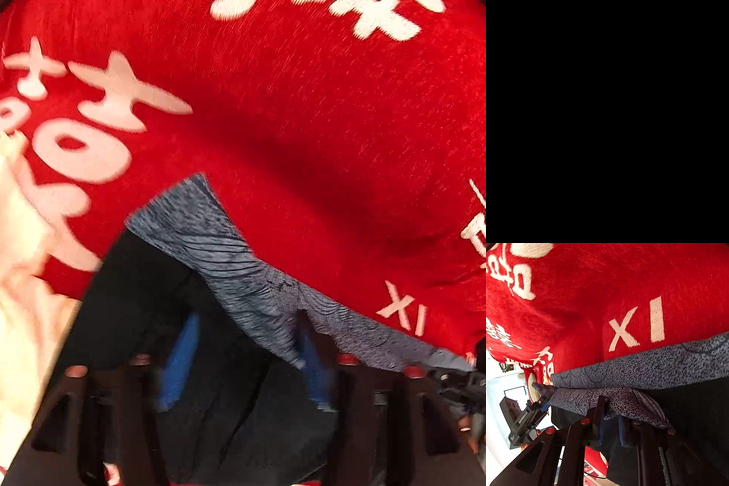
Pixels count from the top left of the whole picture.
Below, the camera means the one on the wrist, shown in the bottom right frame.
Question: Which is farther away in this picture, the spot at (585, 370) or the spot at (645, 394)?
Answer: the spot at (585, 370)

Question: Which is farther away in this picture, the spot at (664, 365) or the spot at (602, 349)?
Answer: the spot at (602, 349)

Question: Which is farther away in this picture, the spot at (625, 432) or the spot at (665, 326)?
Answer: the spot at (665, 326)

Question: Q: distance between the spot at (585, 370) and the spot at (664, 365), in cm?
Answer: about 11.9cm

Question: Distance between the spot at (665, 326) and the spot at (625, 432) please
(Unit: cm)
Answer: about 10.1cm

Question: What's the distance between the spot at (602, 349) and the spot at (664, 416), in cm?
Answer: about 12.5cm

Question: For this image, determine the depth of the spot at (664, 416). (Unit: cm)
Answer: about 8.3cm

